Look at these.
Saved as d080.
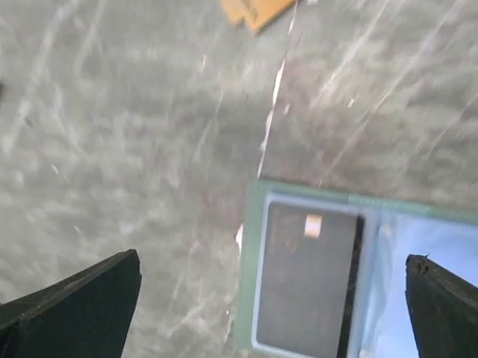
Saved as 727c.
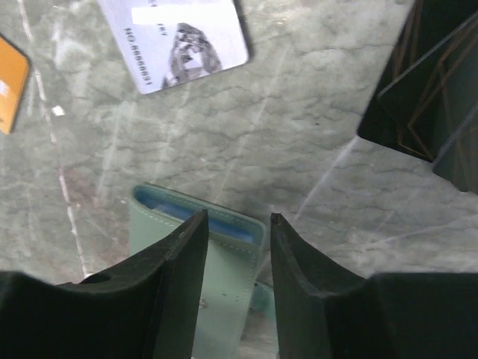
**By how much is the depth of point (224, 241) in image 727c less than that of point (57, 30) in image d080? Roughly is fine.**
6 inches

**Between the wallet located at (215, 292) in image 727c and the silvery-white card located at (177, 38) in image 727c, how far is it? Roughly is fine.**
about 5 inches

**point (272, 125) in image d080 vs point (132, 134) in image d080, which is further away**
point (132, 134) in image d080

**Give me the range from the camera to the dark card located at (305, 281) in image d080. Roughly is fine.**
about 10 inches

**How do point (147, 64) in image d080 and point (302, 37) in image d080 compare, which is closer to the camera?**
point (302, 37) in image d080

